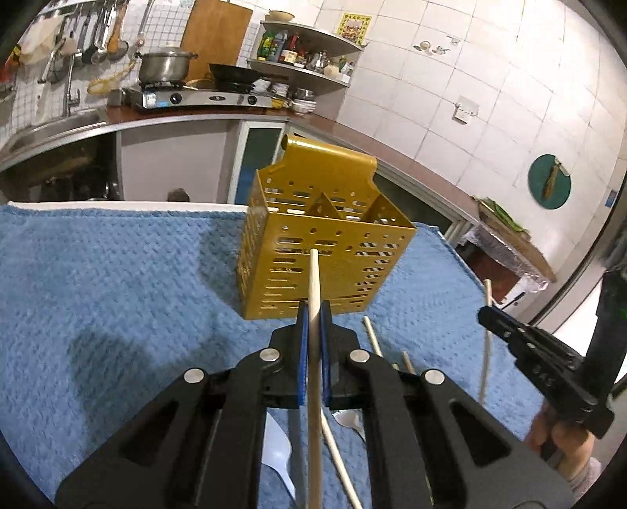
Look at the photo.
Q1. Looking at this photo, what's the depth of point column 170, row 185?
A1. 96.8 cm

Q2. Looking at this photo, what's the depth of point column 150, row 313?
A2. 19.5 cm

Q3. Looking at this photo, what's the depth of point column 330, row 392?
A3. 6.6 cm

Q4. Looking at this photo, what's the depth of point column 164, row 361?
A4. 16.8 cm

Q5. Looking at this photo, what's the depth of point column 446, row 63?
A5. 102.7 cm

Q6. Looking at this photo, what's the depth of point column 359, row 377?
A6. 7.2 cm

